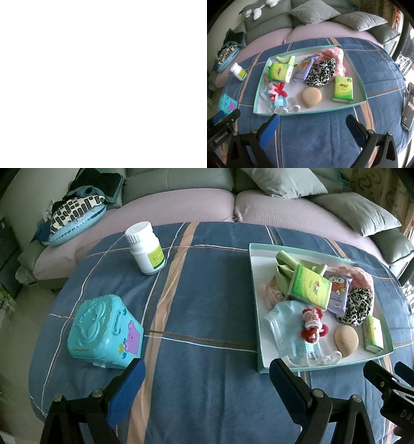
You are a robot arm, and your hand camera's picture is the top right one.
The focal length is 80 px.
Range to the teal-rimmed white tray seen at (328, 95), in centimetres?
19 cm
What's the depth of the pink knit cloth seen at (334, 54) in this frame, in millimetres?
192 mm
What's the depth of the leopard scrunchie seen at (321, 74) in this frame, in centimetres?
19 cm
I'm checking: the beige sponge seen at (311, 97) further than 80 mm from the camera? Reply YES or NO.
YES
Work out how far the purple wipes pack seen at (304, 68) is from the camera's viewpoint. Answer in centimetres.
20 cm
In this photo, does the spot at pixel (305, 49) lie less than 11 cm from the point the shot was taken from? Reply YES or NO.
NO
